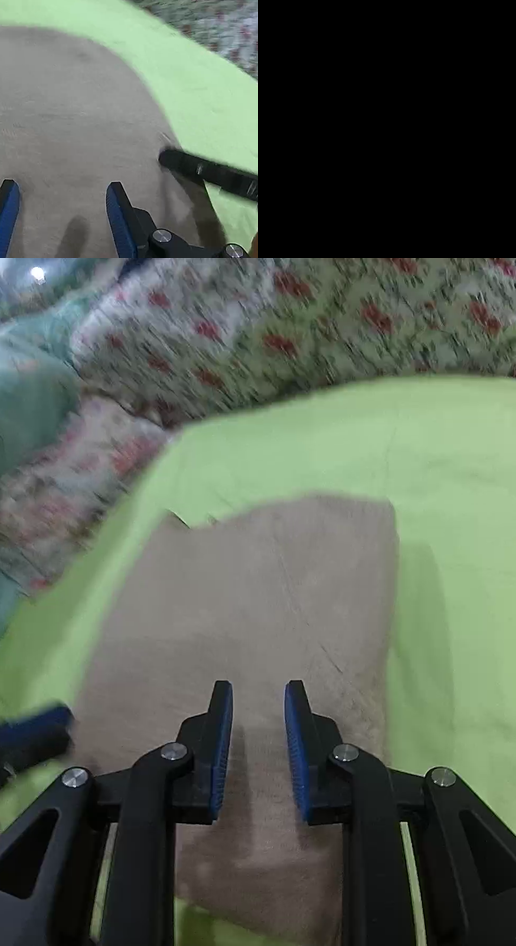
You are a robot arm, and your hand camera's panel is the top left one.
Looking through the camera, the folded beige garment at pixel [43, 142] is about 17.4 cm away.
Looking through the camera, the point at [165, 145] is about 24.7 cm away.
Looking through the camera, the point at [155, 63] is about 44.0 cm away.
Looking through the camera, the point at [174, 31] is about 65.5 cm away.
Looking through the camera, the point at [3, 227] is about 8.8 cm away.
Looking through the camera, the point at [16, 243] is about 12.9 cm away.
